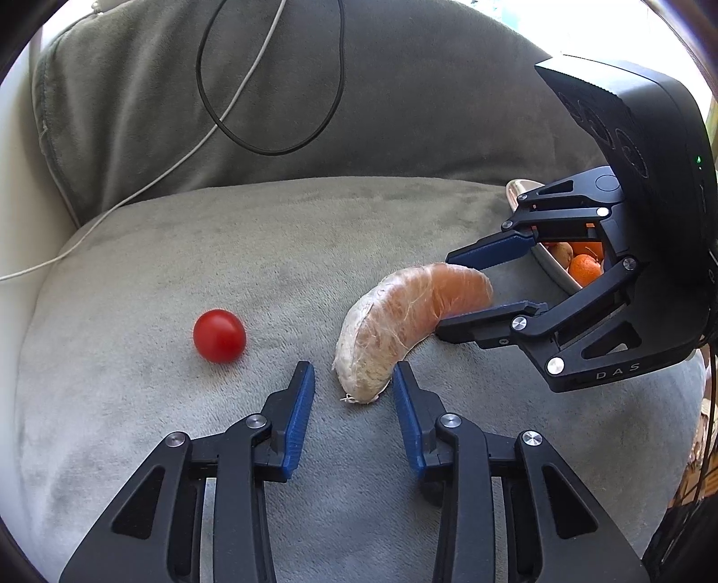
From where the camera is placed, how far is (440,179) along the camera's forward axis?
24.8 centimetres

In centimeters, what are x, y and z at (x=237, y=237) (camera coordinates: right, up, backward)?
(-7.6, 4.0, -16.7)

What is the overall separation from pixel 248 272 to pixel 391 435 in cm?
11.5

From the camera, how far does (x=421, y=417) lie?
79 mm

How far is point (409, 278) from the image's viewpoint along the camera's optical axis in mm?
135

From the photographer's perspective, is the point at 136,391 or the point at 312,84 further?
the point at 312,84

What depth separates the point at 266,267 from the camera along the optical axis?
15.5cm

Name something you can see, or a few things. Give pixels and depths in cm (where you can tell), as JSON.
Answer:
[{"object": "red cherry tomato", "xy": [219, 335], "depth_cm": 11.0}, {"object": "grey back cushion", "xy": [359, 112], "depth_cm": 19.9}, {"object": "black cable", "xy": [278, 152]}, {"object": "white cable", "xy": [166, 173]}, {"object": "long curved peeled citrus segment", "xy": [408, 323], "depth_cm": 13.3}]

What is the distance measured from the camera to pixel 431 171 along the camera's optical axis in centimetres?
27.1

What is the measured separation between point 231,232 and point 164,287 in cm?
5.9

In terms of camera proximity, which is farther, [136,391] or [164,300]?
[164,300]

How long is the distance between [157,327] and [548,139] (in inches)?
17.81

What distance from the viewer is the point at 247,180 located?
221 mm

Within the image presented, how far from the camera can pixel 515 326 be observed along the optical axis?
0.348ft

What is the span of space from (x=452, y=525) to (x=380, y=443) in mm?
70

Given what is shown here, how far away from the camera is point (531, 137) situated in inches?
9.91

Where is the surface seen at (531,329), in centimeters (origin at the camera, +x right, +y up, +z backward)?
(7.5, -1.3, -9.9)

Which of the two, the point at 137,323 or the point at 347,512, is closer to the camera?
the point at 347,512
